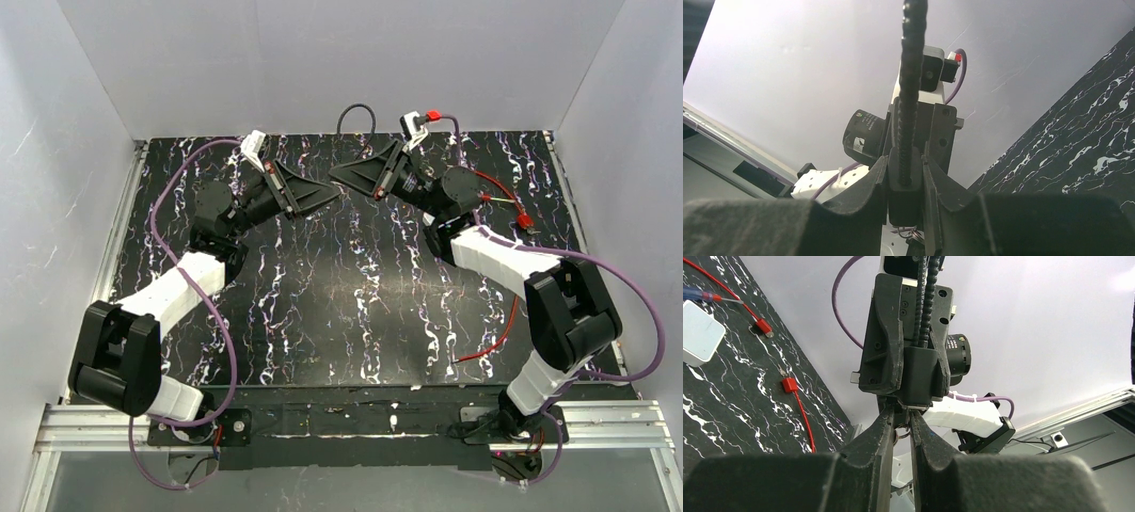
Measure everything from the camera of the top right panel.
The depth of the lock near <904, 181> is 0.113 m.
When the spot at <893, 72> and the spot at <1122, 70> are compared by distance to the camera, the closer is the spot at <1122, 70>.
Between the spot at <783, 124> and the spot at <1102, 223>, the nearer to the camera turns out to be the spot at <1102, 223>.
The spot at <969, 88> lies at roughly 0.696 m from the camera.
The vector from the spot at <926, 175> to the lock near <904, 181> has a length of 0.011 m.
The estimated depth of the spot at <758, 154> from the camera is 0.811 m.
